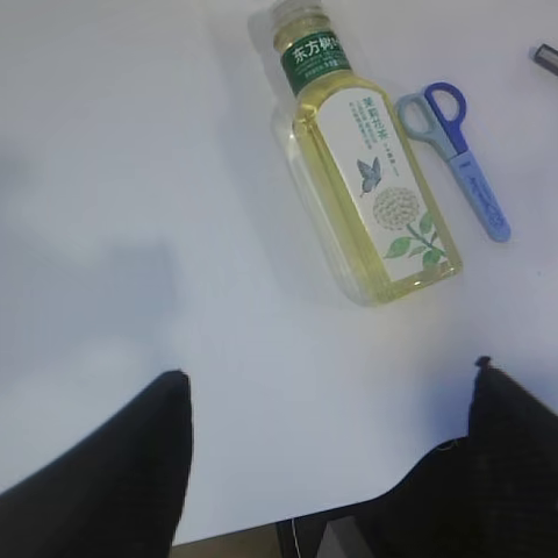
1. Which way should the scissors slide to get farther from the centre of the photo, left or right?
right
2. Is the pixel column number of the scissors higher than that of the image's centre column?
yes
